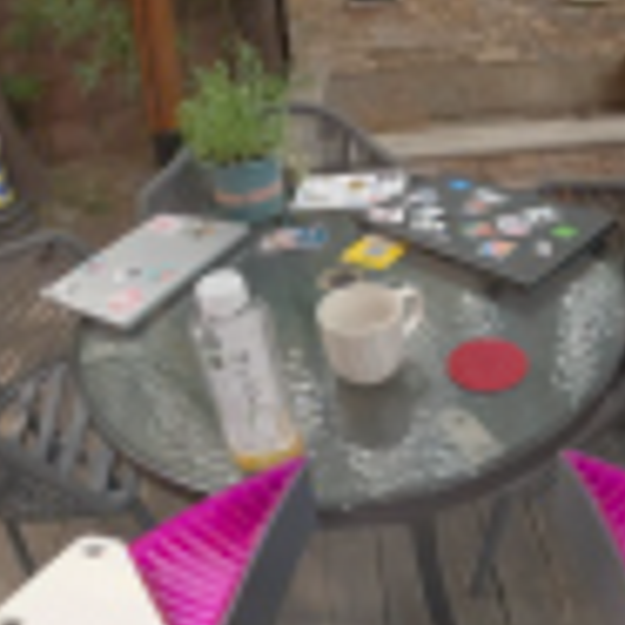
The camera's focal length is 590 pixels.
(1) Distance between the spot at column 467, row 77 and the spot at column 440, row 3 please
Measure in meters. Roughly is fine.
Solution: approximately 0.5 meters
(2) Guess how far the spot at column 527, row 10 is from the lens. Measure in meters. Roughly is fine.
Solution: approximately 3.1 meters
(3) Based on this photo, what's the distance between the spot at column 467, row 366 and the spot at column 527, row 10, in meters? Roughly is fine.
Solution: approximately 3.3 meters
(4) How far away does the spot at column 440, row 3 sit from the point where this was shot, in meters? Roughly is fine.
Solution: approximately 3.2 meters
